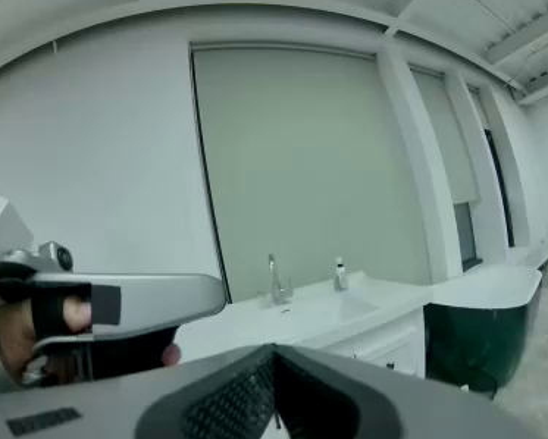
From where the picture was taken, pixel column 216, row 241 is about 1.18 m away.
The range from the camera to pixel column 475, row 137 is 1.71 m.
From where the picture was taken, pixel column 96, row 116 is about 0.98 m away.
The front-to-back separation from pixel column 243, row 204 back to pixel column 365, row 75 is 0.36 m.
Pixel column 263, row 269 has a depth from the camera of 1.20 m.
